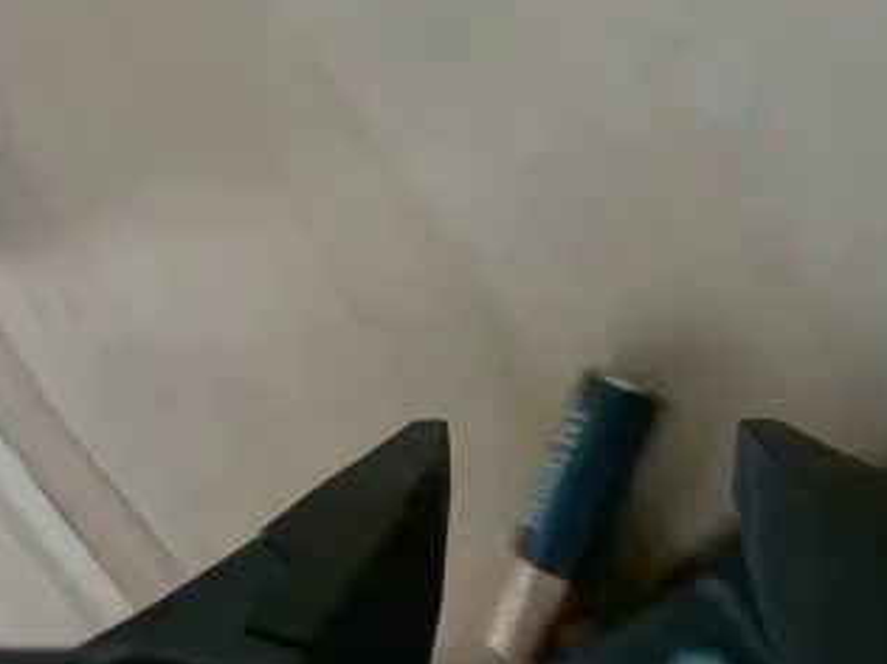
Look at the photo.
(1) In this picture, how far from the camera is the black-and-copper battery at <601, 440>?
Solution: 15.8 cm
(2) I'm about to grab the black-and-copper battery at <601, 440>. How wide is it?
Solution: 1.3 cm
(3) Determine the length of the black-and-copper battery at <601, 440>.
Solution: 5.3 cm
